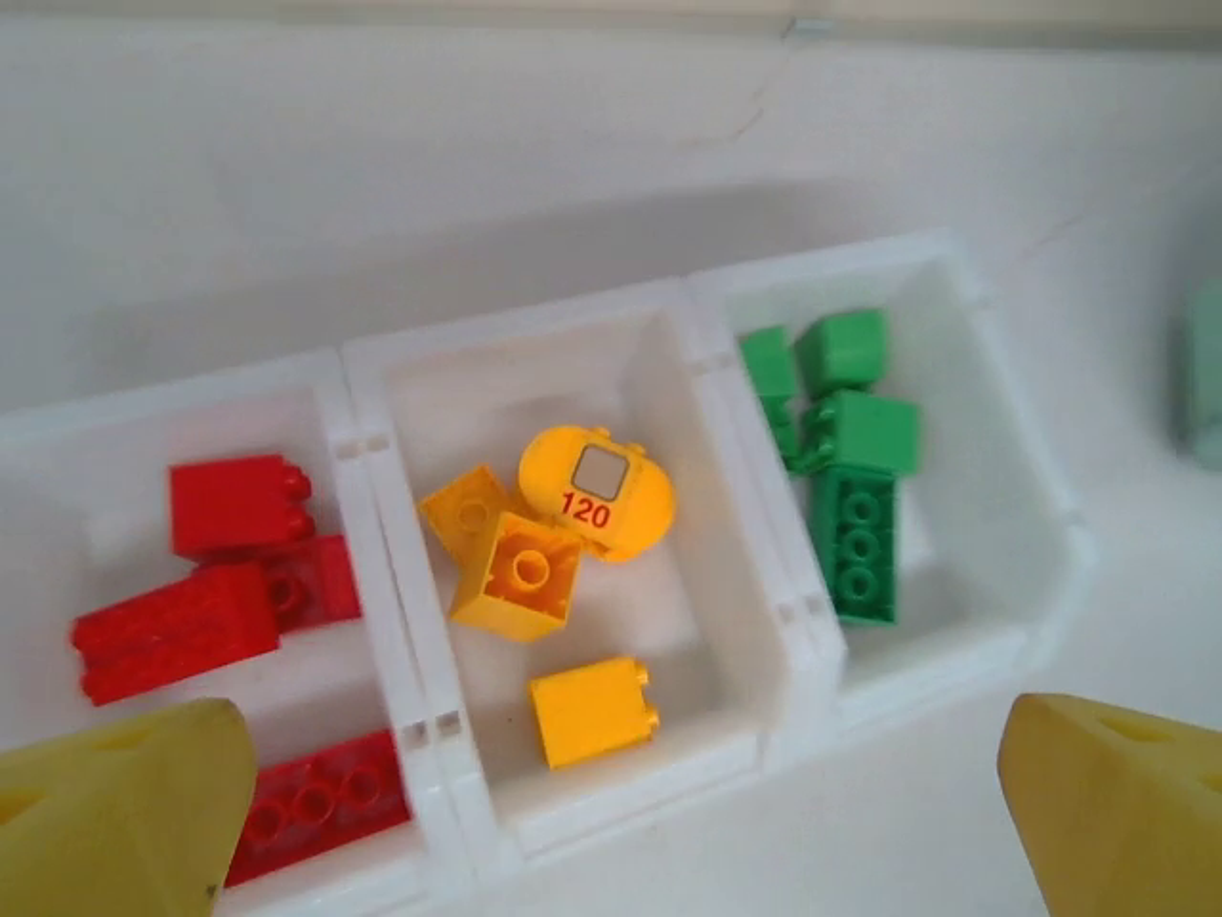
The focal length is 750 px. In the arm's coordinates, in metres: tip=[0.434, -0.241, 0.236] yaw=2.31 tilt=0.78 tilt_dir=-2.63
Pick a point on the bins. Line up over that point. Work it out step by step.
Bins: at (392, 631)
Spot straight below the gripper: (508, 712)
Offset right in the picture ≈ -0.040 m
Offset up in the picture ≈ 0.024 m
Picture right, in the arm's axes = (cos(yaw), sin(yaw)) = (cos(2.31), sin(2.31)) = (-0.674, 0.739)
Picture up, in the arm's axes = (-sin(yaw), cos(yaw)) = (-0.739, -0.674)
Move = offset right * picture right + offset up * picture up = -0.040 * (-0.674, 0.739) + 0.024 * (-0.739, -0.674) = (0.009, -0.046) m
Target = tip + move = (0.434, -0.241) + (0.009, -0.046) = (0.443, -0.287) m
Distance to move = sqrt(0.009^2 + (-0.046)^2) = 0.047 m
Lined up before moving (within 0.02 m)? 0.047 >= 0.02, so no
